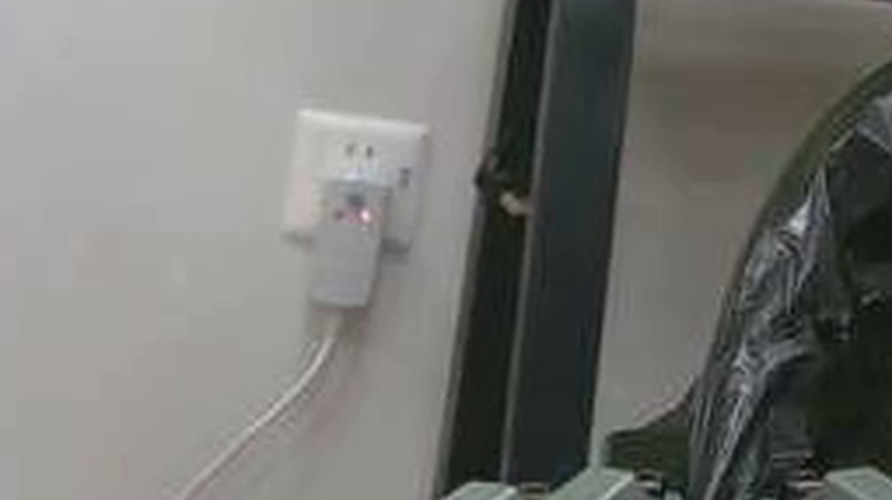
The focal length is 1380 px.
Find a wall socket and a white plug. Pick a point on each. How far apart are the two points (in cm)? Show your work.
Wall socket: pixel (334, 145), depth ≈ 91.4 cm
White plug: pixel (348, 222), depth ≈ 89.6 cm
Gap in the image plane ≈ 5.2 cm
Depth gap = 91.4 - 89.6 = 1.8 cm
Distance = sqrt(gap in the image plane^2 + depth gap^2) = sqrt(5.2^2 + 1.8^2) = 5.5 cm
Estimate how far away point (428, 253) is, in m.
0.945
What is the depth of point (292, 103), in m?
0.911
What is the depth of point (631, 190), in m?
0.971
